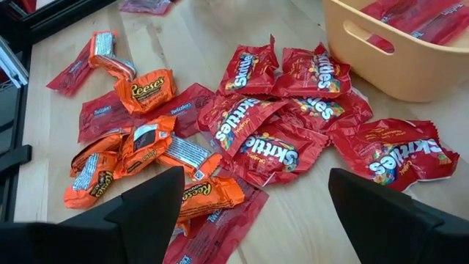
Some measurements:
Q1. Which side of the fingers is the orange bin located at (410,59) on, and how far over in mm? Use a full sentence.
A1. The side offset from the fingertips to the orange bin located at (410,59) works out to 113 mm to the right.

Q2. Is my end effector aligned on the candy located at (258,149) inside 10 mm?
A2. no

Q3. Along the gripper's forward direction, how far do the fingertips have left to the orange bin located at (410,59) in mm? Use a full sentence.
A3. In the gripper's forward direction, the gap from the tips to the orange bin located at (410,59) measures 79 mm.

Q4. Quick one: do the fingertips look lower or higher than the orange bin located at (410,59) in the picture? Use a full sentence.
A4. In the picture, the fingertips appear lower than the orange bin located at (410,59).

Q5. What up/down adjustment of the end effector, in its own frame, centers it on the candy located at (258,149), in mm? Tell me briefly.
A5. It's 33 mm down in the gripper's frame.

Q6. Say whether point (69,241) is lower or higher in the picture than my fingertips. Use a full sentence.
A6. Point (69,241) is lower in the picture.

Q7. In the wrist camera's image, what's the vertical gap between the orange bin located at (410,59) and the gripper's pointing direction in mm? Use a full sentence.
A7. Measured in the wrist cam image, the orange bin located at (410,59)'s vertical distance from the end effector's aim line is 46 mm up.

